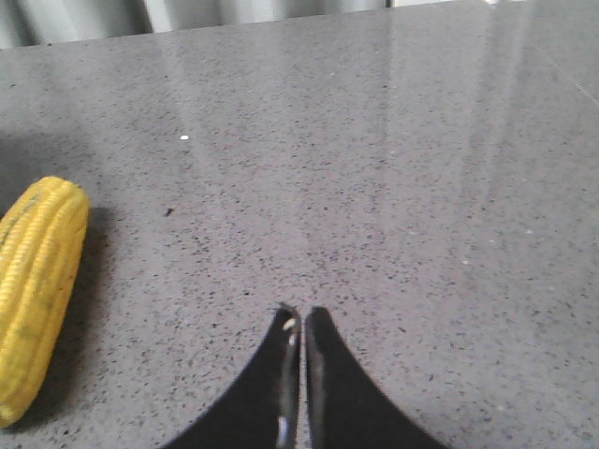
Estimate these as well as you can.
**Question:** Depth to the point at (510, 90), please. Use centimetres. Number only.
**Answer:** 42.1

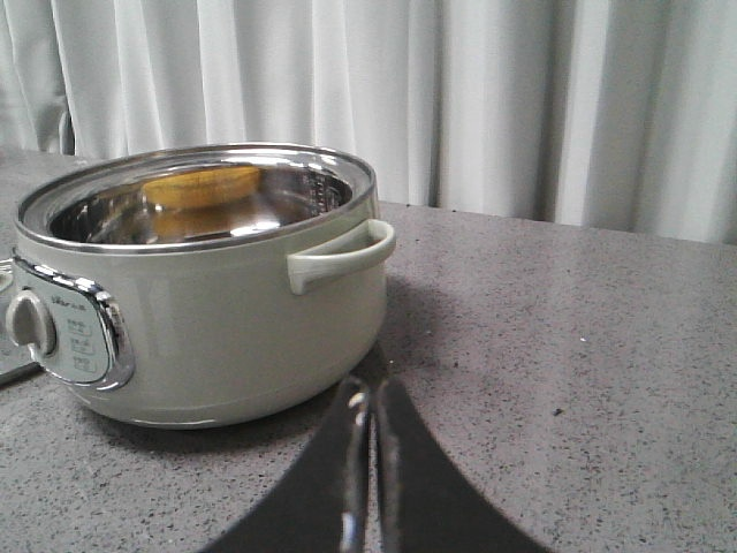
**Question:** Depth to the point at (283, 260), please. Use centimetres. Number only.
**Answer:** 31.4

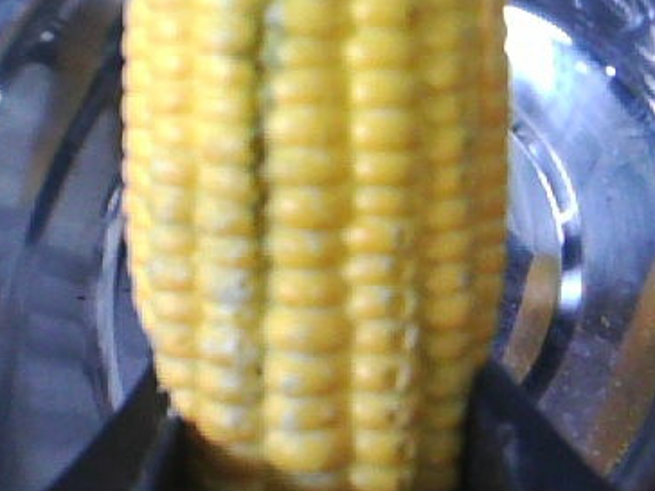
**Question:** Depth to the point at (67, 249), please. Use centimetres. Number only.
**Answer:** 28.0

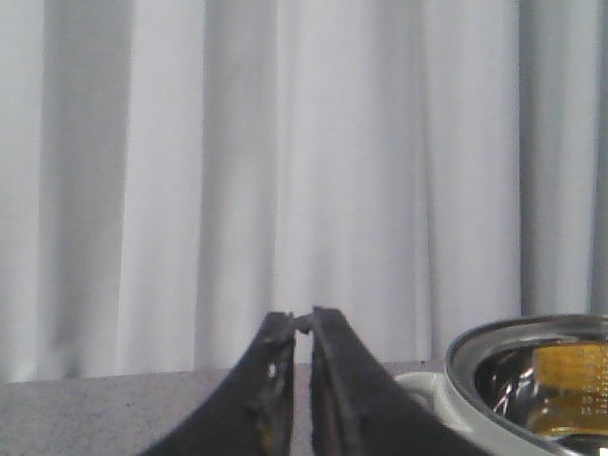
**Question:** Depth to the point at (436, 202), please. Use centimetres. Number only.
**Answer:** 70.5

